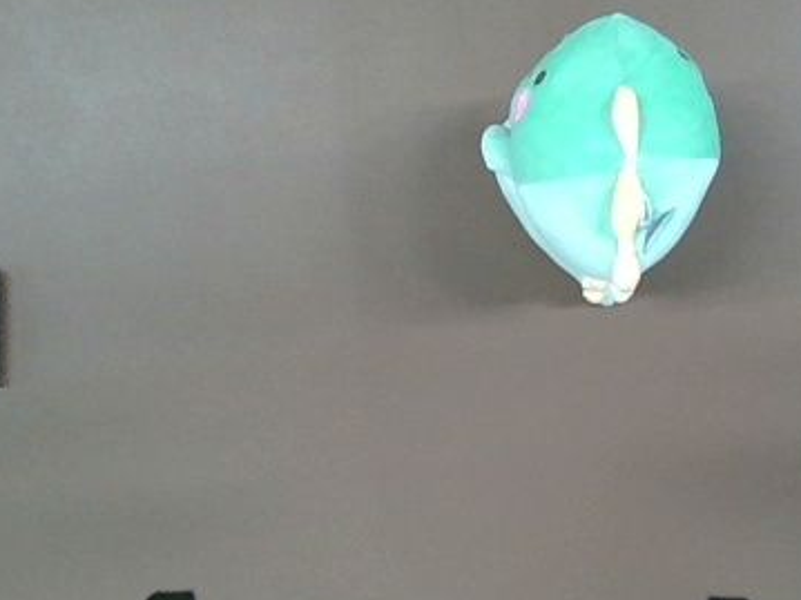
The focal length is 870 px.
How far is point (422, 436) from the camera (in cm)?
59.9
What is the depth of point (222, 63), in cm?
56.4
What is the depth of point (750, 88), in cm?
56.1
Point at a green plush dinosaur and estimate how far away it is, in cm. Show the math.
Location: (603, 155)
Opposite edges: (531, 71), (685, 225)
Span in pixels = √((685 - 531)² + (225 - 71)²) = 218 px
Physical span ≈ 10.6 cm
Distance = focal length × physical span / span in pixels = 870 × 10.6 / 218 = 42.3 cm
